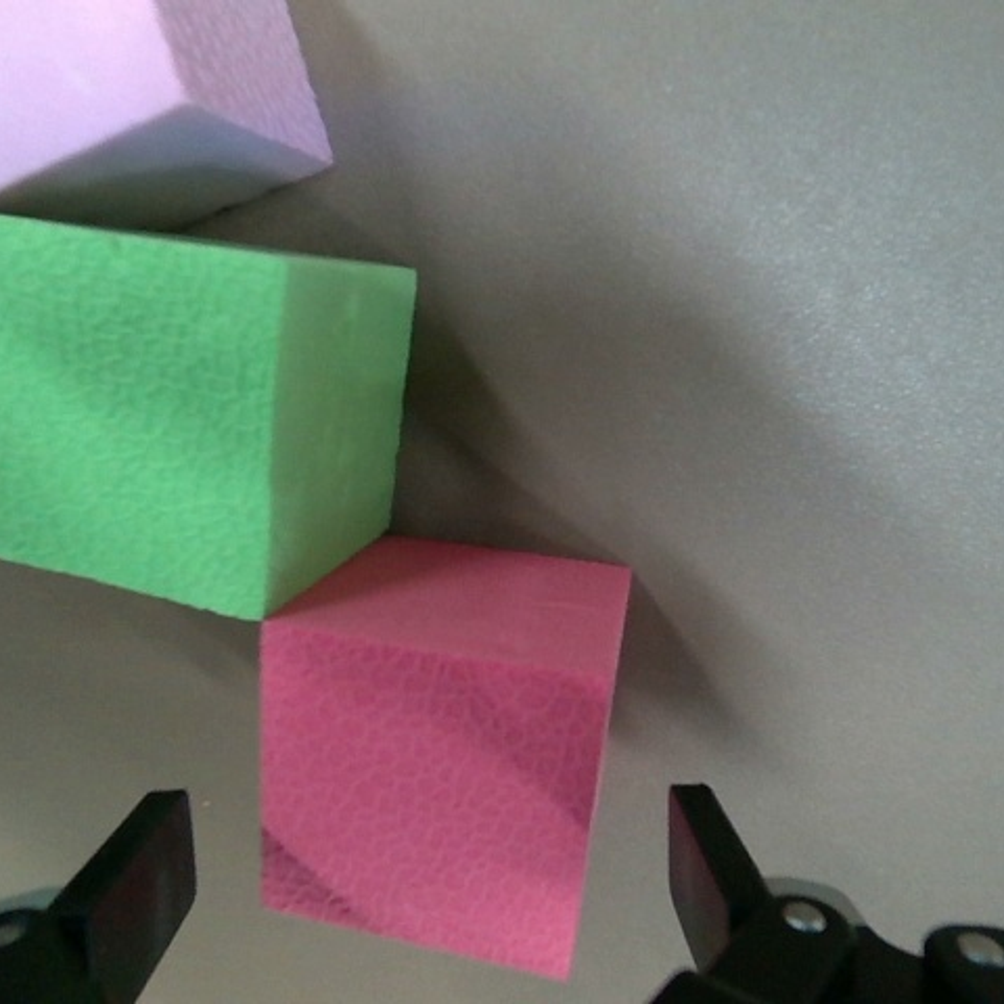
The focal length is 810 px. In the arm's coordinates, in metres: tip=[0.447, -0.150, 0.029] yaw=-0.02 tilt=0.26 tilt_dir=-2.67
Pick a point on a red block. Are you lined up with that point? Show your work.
Red block: at (440, 754)
Going straight down, the gripper lands at: (432, 799)
Offset right in the image ≈ 0.009 m
Offset up in the image ≈ 0.026 m
Image right, in the arm's axes = (cos(yaw), sin(yaw)) = (cos(-0.02), sin(-0.02)) = (1.000, -0.020)
Image up, in the arm's axes = (-sin(yaw), cos(yaw)) = (0.020, 1.000)
Move = offset right · image right + offset up · image up = 0.009 · (1.000, -0.020) + 0.026 · (0.020, 1.000) = (0.010, 0.026) m
Goal = tip + move = (0.447, -0.150) + (0.010, 0.026) = (0.457, -0.124) m
Distance to move = √(0.010² + 0.026²) = 0.028 m
Lined up (within 0.02 m)? 0.028 ≥ 0.02, so no
